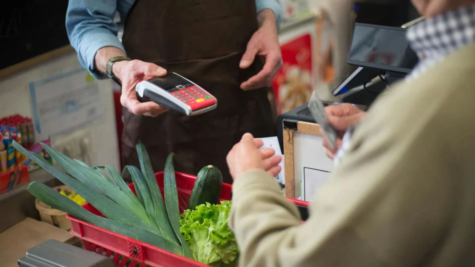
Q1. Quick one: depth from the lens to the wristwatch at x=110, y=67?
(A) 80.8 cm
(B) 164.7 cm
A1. (B) 164.7 cm

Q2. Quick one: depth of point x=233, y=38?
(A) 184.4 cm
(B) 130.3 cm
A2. (A) 184.4 cm

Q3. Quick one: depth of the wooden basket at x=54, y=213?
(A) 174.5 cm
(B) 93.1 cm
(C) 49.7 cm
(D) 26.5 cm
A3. (A) 174.5 cm

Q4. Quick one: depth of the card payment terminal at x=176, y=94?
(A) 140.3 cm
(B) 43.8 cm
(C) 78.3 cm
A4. (A) 140.3 cm

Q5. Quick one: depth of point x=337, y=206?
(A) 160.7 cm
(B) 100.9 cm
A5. (B) 100.9 cm

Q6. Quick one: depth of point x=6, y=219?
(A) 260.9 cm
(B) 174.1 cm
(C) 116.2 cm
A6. (B) 174.1 cm

